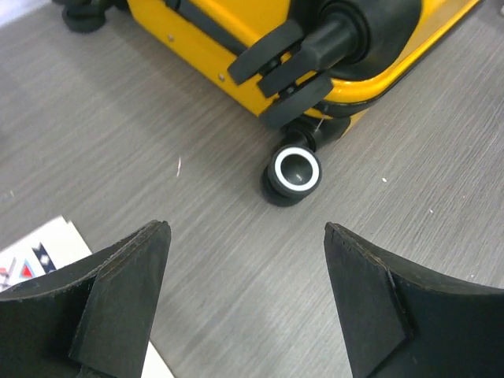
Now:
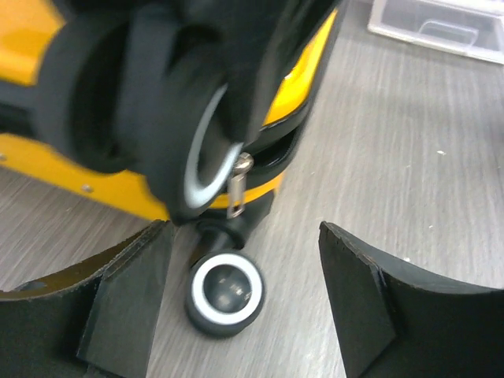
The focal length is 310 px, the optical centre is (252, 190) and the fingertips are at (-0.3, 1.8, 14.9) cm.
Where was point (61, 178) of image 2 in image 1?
[205, 64]
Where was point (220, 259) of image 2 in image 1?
[297, 151]
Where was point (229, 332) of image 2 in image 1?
[290, 195]
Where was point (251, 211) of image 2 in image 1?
[329, 128]
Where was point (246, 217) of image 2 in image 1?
[324, 133]
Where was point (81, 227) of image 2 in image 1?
[205, 105]
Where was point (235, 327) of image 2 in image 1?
[295, 193]
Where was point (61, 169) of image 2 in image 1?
[208, 59]
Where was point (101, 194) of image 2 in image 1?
[226, 85]
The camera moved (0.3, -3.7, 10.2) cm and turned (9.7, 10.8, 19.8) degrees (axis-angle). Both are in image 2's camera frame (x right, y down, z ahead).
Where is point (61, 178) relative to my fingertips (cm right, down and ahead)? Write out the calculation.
Same point in image 1: (205, 64)
Lens distortion: small
Without the rotation = (205, 64) rotated by (-9.7, -10.8, -19.8) degrees = (115, 149)
Parallax in x = 115 - 61 = 54 px
Pixels from centre = 115 - 252 = -137 px
Depth = (focal length * move right - pixels from centre * move ahead) / parallax = (310 * 0.3 - (-137) * 10.2) / 54 = (93 - (-1397.4)) / 54 = 1490.4 / 54 = 27.6 cm
Right of the camera ≈ -17.3 cm
Down from the camera ≈ -1.1 cm
Offset = (right, down, depth) - fingertips = (-17.3, -1.1, 27.6) - (-0.3, 1.8, 14.9) = (-17.0, -2.9, 12.7) cm
Between the fingers? no
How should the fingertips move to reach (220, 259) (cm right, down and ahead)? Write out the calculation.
Same point in image 1: (297, 151)
Lens distortion: small
Without the rotation = (297, 151) rotated by (-9.7, -10.8, -19.8) degrees = (232, 200)
Parallax in y = 200 - 259 = -59 px
Pixels from centre = 200 - 190 = 10 px
Depth = (focal length * move down - pixels from centre * move ahead) / parallax = (310 * (-3.7) - 10 * 10.2) / (-59) = (-1147 - 102) / (-59) = -1249 / (-59) = 21.2 cm
Right of the camera = (x - centre x) * depth / focal length = (220 - 252) * 21.2 / 310 = -2.2 cm
Down from the camera = (y - centre y) * depth / focal length = (259 - 190) * 21.2 / 310 = 4.7 cm
Offset = (right, down, depth) - fingertips = (-2.2, 4.7, 21.2) - (-0.3, 1.8, 14.9) = (-1.9, 2.9, 6.3) cm
Between the fingers? no
